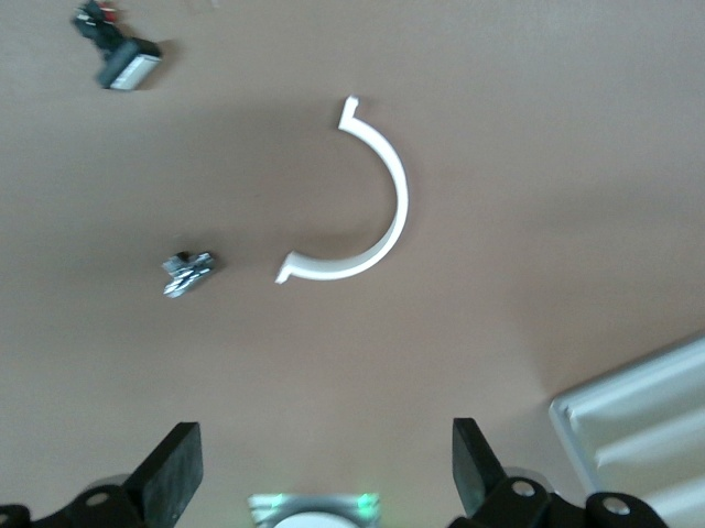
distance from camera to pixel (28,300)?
49.6 centimetres.
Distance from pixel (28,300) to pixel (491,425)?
58.4 centimetres.
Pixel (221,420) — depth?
56.9 centimetres.
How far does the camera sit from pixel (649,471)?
41.9 centimetres.
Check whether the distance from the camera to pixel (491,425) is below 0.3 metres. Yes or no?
No.
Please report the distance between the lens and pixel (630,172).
39.1 centimetres.
